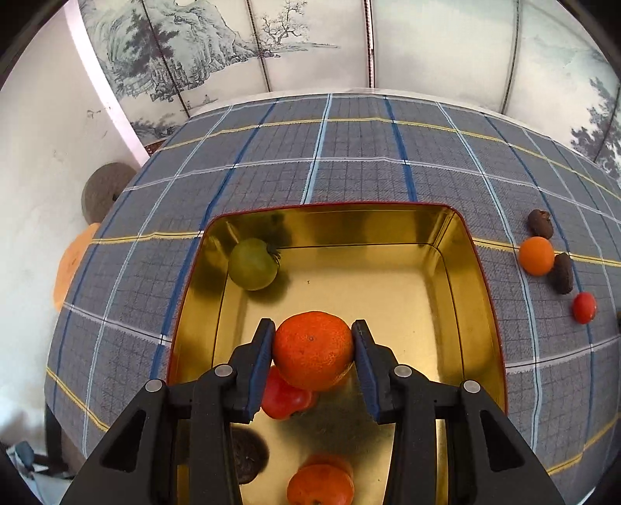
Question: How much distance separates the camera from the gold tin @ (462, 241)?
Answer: 0.133 m.

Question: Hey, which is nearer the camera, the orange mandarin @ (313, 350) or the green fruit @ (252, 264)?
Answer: The orange mandarin.

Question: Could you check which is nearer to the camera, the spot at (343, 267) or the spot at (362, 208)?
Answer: The spot at (362, 208).

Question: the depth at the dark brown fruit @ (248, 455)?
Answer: 0.103 m.

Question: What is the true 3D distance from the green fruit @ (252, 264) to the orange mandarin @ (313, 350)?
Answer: 0.081 m.

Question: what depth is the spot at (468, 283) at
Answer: 0.128 m.

